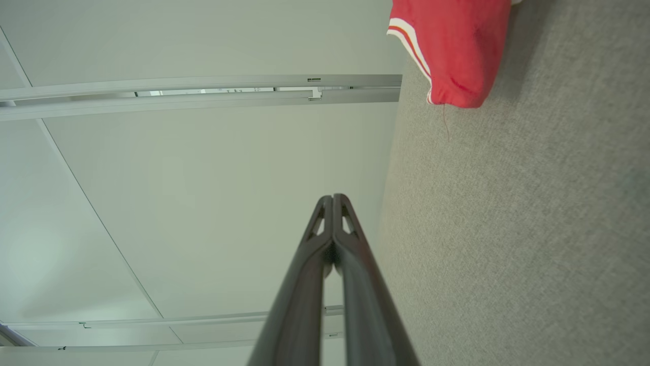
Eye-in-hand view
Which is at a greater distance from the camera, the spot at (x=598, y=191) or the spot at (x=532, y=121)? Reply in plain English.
The spot at (x=532, y=121) is farther.
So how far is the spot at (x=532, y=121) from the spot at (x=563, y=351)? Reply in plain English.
That's roughly 0.132 metres.
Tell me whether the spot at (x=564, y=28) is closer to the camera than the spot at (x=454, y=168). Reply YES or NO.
YES.
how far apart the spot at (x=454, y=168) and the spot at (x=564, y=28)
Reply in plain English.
My estimate is 0.126 metres.
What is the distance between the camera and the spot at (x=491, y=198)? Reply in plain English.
About 0.184 metres.
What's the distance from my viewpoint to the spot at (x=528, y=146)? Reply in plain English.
Maybe 0.151 metres.
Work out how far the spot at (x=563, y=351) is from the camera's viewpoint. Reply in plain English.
Approximately 0.128 metres.
